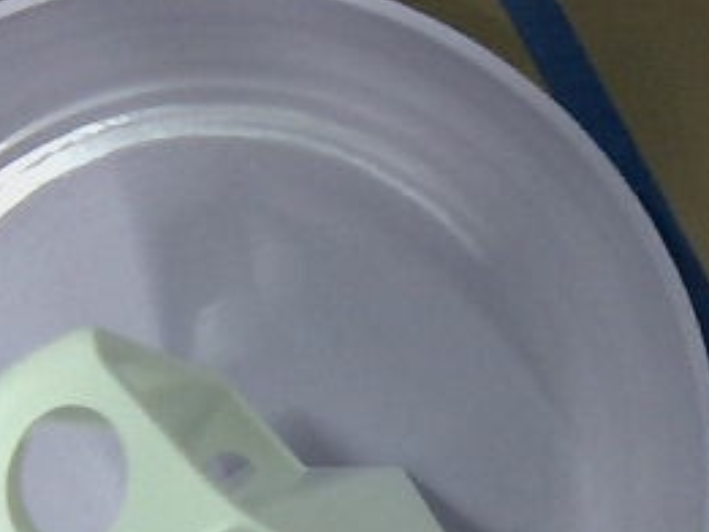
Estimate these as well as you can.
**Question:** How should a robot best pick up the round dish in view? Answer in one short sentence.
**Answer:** It should grip the dish gently by its rim and keep it level while lifting.

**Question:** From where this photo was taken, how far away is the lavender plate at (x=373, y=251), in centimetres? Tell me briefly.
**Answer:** Relative to the camera, the lavender plate at (x=373, y=251) sits at a depth of 25.8 centimeters.

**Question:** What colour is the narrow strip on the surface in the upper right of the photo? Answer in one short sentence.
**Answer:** The strip is dark blue.

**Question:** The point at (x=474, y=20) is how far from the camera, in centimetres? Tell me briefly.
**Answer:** The point at (x=474, y=20) lies at roughly 25.8 centimeters from the camera.

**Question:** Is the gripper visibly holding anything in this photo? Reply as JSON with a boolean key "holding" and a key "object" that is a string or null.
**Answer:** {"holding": false, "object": null}

